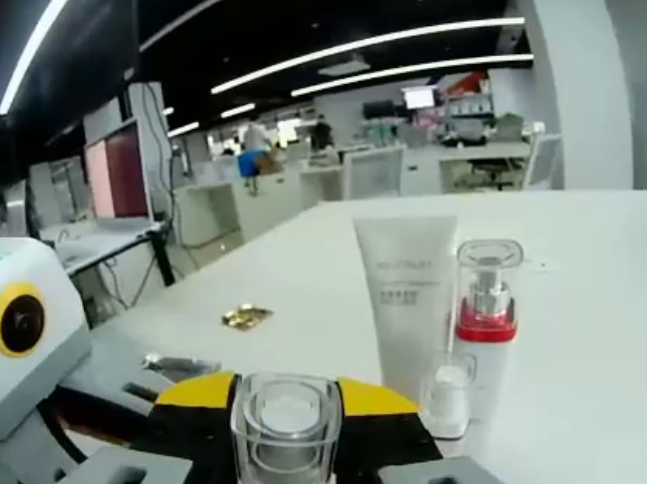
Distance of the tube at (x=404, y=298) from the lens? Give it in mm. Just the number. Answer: 188
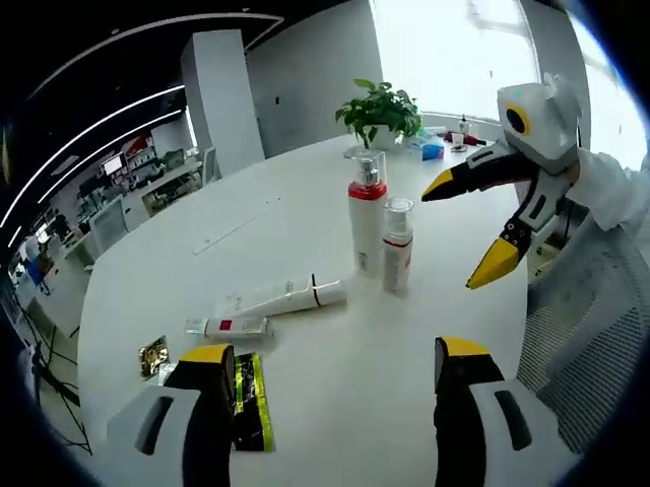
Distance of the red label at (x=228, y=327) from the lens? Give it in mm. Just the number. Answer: 220
